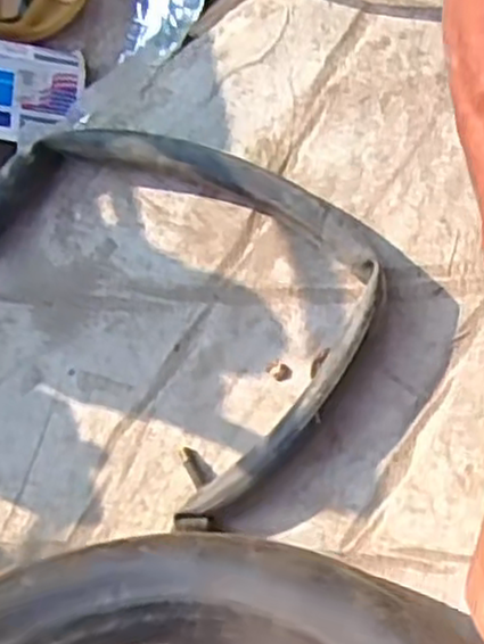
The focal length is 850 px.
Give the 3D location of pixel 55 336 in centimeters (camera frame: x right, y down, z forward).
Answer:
(-14.0, 1.1, 64.1)

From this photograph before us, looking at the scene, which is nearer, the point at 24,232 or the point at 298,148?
the point at 298,148

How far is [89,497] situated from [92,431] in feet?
0.155

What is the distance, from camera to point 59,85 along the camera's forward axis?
0.755 metres

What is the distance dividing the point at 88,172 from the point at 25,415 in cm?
18.8

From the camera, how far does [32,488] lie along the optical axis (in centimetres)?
63.5

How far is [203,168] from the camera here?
0.593 metres

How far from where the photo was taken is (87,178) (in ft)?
2.020

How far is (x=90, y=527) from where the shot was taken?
0.607 m

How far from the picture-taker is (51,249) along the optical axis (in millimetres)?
637

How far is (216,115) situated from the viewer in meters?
0.604

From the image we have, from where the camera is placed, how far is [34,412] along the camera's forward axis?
2.110 ft

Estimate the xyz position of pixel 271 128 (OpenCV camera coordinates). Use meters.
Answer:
(0.021, -0.135, 0.592)

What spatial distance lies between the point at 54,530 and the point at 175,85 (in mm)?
334

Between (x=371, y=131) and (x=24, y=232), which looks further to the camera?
(x=24, y=232)

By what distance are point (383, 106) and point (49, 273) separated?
271 millimetres

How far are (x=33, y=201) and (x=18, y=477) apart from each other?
206 millimetres

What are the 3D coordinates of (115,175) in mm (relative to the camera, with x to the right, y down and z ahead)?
(-90, -104, 606)

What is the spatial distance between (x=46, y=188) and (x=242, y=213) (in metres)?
0.155

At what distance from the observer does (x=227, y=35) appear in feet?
1.994
